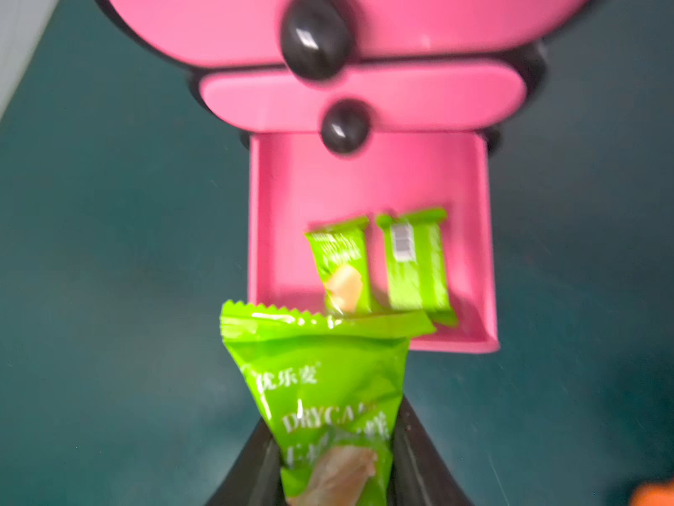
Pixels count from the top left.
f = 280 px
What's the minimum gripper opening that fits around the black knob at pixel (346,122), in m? 0.021
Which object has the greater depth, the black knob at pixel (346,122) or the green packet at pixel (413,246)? green packet
